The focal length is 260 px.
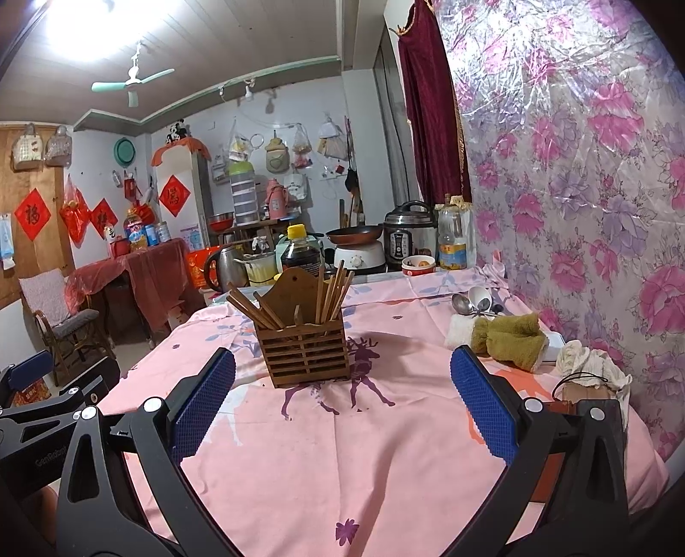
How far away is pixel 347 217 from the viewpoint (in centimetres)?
261.3

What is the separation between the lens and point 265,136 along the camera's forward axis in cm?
241.2

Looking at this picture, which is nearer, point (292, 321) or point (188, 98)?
point (292, 321)

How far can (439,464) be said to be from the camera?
0.235m

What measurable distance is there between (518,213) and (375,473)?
2.098 ft

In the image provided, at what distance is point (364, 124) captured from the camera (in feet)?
7.275

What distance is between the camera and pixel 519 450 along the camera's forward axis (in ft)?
0.154

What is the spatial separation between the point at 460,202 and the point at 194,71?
7.720 feet

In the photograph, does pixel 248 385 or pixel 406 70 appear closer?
pixel 248 385

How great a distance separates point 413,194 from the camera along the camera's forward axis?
6.774 feet

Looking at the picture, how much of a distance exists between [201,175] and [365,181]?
5.617 feet

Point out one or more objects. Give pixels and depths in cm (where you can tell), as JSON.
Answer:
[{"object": "soy sauce bottle", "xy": [302, 253], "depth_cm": 46.7}, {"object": "cream rag", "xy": [595, 364]}, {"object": "slatted wooden utensil holder", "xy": [306, 354], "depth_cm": 42.8}]

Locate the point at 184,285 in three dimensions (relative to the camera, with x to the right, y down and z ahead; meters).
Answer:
(-1.394, 0.104, 2.024)

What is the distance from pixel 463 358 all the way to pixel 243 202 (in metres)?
2.452

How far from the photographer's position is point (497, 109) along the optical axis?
487 millimetres

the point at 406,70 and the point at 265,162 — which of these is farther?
the point at 265,162

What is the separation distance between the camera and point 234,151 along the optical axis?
2.422 m

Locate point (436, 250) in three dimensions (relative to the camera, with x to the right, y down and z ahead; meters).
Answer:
(0.410, -0.102, 1.095)
